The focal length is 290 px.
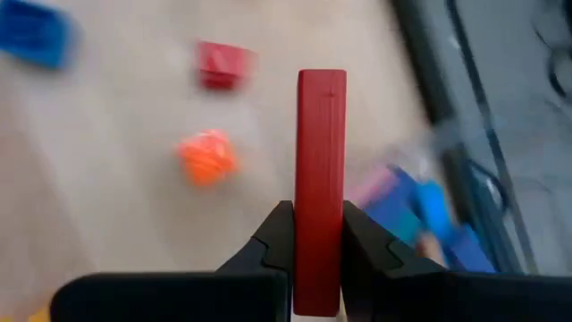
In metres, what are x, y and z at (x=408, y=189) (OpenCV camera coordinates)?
(0.104, 0.023, 0.246)

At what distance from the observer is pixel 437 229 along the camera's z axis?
250 mm

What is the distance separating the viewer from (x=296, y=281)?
82 mm

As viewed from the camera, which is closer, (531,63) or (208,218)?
(208,218)

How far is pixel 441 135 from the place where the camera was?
0.270 m

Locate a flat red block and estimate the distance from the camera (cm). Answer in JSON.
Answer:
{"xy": [319, 161], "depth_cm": 8.3}

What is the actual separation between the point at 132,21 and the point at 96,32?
25mm

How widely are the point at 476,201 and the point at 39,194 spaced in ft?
1.143

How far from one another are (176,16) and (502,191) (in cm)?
33.6

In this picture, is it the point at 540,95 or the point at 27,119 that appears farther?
the point at 540,95

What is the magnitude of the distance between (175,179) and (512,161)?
33.0 centimetres

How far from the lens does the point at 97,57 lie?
7.63 inches

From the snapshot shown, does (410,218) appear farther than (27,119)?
Yes

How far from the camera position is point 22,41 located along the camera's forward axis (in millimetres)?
166

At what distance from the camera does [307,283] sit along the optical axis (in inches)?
3.22

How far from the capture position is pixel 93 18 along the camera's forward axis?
0.636 ft

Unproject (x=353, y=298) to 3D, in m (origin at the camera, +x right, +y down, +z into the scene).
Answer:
(0.018, 0.037, 0.078)

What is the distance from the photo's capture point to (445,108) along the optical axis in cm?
26.2
